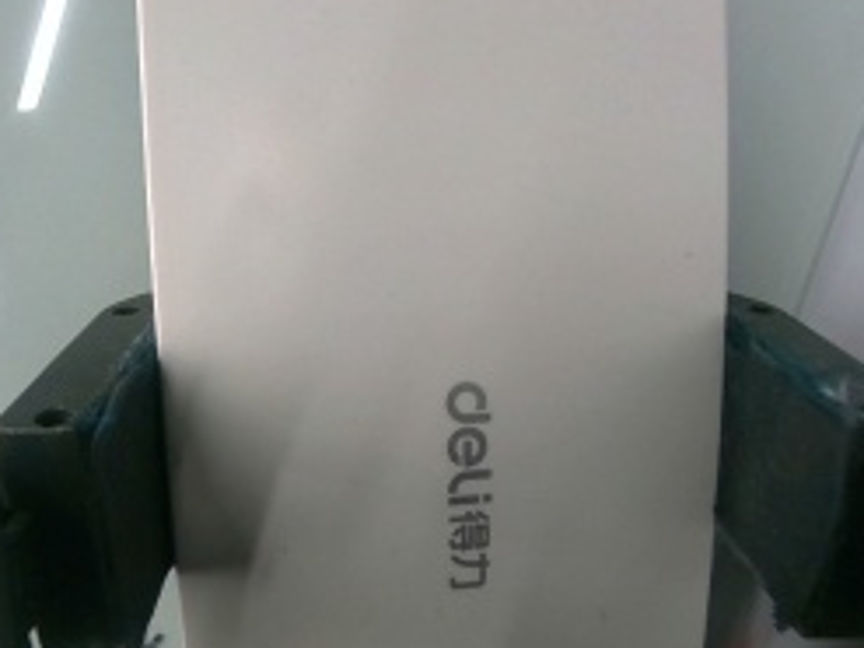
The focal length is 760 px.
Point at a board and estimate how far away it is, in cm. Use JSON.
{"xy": [435, 134], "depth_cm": 8.7}
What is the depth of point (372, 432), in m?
0.092
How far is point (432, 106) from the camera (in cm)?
8.7
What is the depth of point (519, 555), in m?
0.097
